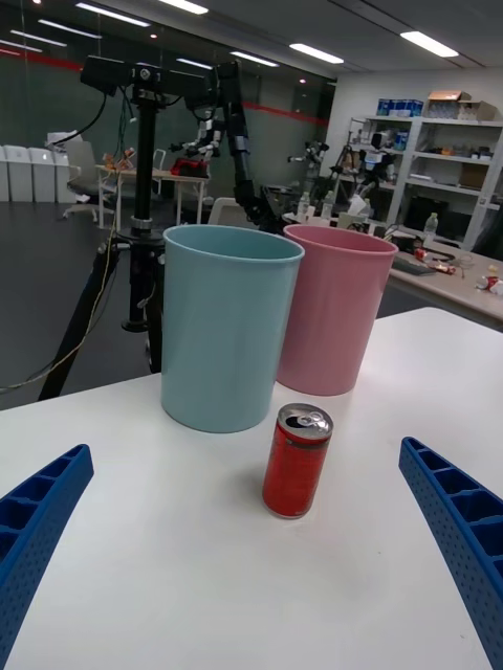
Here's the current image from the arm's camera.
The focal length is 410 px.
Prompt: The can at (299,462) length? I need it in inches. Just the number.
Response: 4.5

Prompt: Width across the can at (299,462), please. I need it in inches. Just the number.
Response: 1.9

